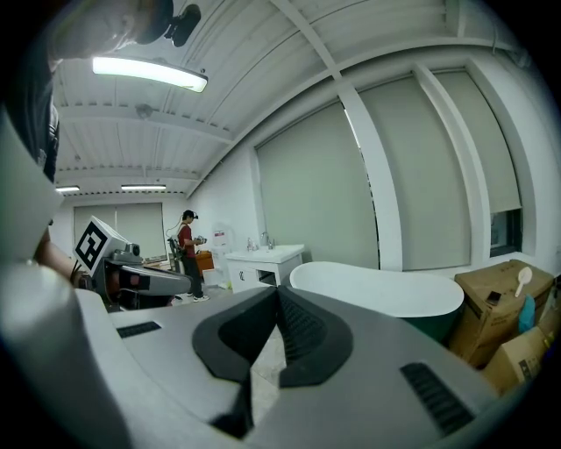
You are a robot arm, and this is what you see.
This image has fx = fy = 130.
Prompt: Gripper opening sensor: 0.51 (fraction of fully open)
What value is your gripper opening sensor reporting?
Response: My gripper opening sensor reads 0.51 of fully open.

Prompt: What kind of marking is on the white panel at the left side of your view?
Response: It has a black and white square marker pattern, like a fiducial tag.

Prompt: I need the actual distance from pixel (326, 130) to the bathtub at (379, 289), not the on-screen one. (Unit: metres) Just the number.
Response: 1.87

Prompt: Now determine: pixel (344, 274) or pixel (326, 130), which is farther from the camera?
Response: pixel (326, 130)

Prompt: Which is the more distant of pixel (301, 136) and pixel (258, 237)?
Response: pixel (258, 237)

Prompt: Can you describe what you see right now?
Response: I see my gripper jaws in a white room with a bathtub, a sink cabinet, cardboard boxes, large windows with lowered blinds, and a person in a red top standing in the background.

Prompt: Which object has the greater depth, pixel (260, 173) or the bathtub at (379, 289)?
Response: pixel (260, 173)

